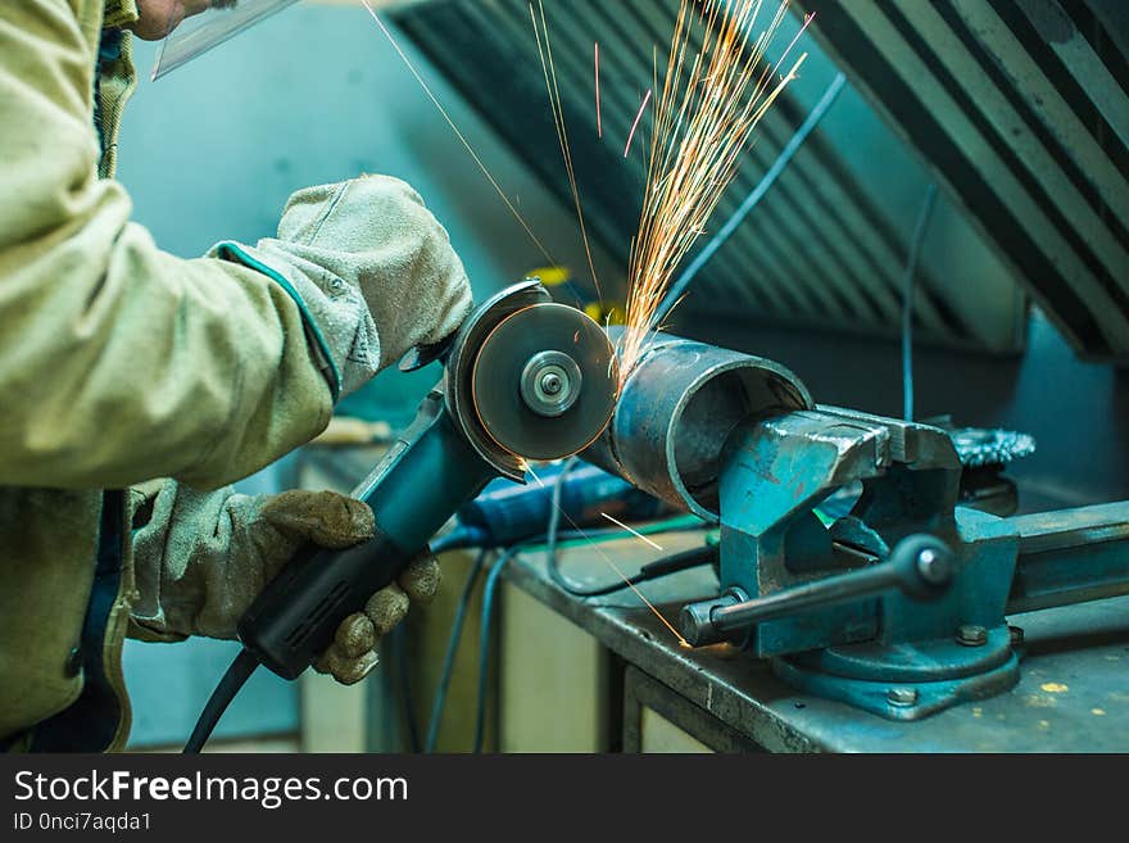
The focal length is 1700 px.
how wide would u say the work glove at <246, 557> is
Answer:
roughly 0.12 meters
I'm about to grab the grinder cutting disc at <545, 381>. How wide is it?
Answer:
roughly 0.12 meters
